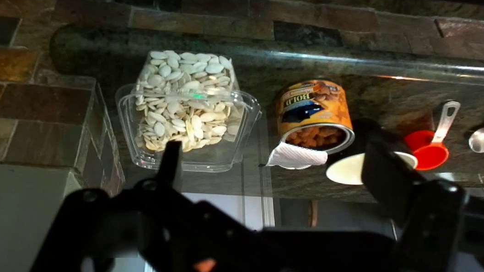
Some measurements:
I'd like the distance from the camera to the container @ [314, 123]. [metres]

0.363 m.

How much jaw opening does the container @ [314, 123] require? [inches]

3.1 in.

